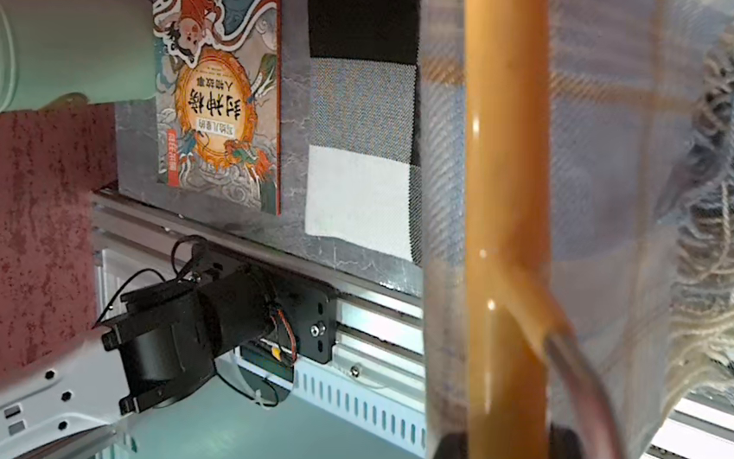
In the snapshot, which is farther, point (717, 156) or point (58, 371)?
point (58, 371)

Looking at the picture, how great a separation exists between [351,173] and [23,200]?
45.0 cm

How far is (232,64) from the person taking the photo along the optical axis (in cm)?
58.8

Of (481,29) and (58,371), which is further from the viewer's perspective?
(58,371)

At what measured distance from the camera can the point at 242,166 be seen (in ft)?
2.013

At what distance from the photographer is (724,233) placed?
1.036 ft

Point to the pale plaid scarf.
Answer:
(606, 2)

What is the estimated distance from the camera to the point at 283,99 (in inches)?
22.14

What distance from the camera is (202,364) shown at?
20.88 inches

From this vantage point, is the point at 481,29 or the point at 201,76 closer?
the point at 481,29

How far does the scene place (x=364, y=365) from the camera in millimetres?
564

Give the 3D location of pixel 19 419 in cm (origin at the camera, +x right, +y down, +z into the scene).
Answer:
(-21.7, 10.9, 46.8)

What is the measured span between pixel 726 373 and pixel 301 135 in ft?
1.290

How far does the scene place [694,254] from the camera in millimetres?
335

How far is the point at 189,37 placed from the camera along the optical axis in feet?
2.019

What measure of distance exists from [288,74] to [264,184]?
10.5 centimetres

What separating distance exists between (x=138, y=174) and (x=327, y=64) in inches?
12.79

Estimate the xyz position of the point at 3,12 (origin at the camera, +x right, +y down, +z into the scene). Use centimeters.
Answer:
(-30.1, -17.9, 56.1)
